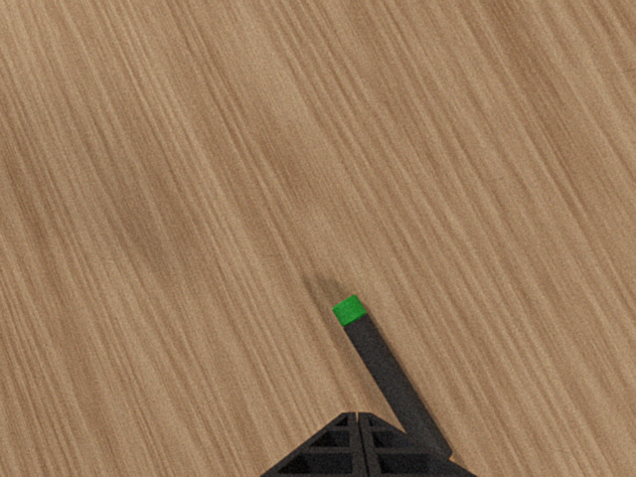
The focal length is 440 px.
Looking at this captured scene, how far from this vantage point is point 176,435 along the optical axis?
8.49 inches

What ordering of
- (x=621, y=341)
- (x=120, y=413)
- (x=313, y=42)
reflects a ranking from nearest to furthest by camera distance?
(x=621, y=341), (x=313, y=42), (x=120, y=413)

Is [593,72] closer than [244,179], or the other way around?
[593,72]

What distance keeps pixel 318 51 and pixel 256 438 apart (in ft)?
0.581

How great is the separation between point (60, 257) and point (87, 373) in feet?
0.207

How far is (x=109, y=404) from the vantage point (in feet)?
0.745

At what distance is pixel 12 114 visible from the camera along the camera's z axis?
244mm

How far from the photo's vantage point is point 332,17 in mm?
190

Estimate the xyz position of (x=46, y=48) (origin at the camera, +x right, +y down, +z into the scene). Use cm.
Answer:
(-14.6, -10.3, 23.7)

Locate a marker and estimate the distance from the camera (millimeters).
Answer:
(390, 376), 173 millimeters

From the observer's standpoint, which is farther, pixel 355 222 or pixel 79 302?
pixel 79 302

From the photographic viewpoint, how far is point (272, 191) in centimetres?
19.9

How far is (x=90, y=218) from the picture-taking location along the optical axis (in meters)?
0.229

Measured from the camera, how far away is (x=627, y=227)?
15.9cm

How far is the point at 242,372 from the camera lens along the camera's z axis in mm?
205

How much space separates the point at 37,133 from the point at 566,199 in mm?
261

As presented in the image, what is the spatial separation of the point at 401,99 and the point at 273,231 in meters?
0.079

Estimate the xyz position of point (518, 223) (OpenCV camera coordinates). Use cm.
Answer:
(7.7, -0.6, 17.0)
